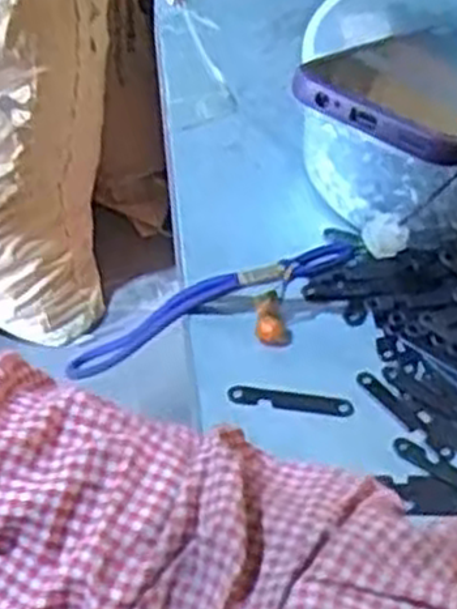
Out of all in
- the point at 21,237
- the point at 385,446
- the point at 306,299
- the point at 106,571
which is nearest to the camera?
the point at 106,571

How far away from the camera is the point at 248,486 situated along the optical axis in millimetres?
320

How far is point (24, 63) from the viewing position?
1200mm

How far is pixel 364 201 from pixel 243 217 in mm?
69

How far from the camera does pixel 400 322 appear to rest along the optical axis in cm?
46.0

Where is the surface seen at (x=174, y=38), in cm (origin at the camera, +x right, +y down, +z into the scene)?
(-3.2, -15.6, 59.6)

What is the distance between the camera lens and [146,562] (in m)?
0.298

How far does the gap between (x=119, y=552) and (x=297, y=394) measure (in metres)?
0.154

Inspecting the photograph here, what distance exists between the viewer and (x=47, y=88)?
1.250 metres

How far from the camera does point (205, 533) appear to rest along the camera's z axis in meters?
0.298

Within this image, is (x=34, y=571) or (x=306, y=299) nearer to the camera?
(x=34, y=571)

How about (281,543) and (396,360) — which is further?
(396,360)

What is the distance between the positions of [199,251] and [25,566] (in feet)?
0.801

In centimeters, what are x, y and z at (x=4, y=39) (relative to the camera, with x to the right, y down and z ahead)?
(-26.2, -31.0, 116.7)

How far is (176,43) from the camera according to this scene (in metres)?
0.594

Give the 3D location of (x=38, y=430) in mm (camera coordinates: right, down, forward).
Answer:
(-61, 40, 317)

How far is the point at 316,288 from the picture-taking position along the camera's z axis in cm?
47.2

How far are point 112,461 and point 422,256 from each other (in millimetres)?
221

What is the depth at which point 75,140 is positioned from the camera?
4.369ft

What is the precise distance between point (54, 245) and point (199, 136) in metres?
0.881

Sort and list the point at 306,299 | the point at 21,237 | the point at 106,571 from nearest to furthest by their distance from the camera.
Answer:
the point at 106,571 → the point at 306,299 → the point at 21,237

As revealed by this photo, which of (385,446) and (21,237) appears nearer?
(385,446)
